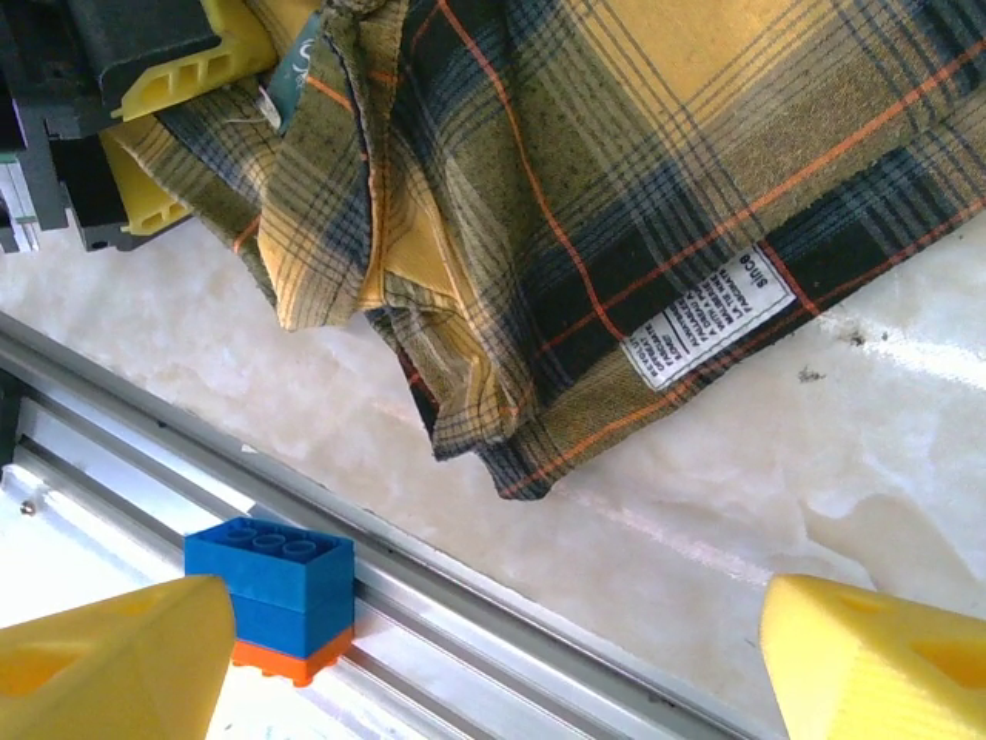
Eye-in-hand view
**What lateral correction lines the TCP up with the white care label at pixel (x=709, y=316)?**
Right 6.4 centimeters

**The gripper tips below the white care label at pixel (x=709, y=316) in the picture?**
Yes

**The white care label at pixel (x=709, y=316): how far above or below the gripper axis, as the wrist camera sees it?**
Up 1.1 centimeters

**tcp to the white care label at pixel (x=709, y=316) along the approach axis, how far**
10.0 centimeters

